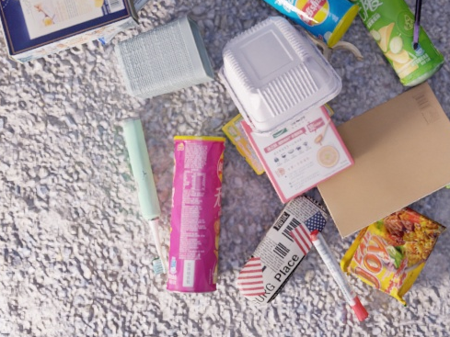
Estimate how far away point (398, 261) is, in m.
1.158
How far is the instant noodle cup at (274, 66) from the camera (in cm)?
115.2
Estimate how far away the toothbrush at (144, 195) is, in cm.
118.7
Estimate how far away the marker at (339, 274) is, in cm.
116.7
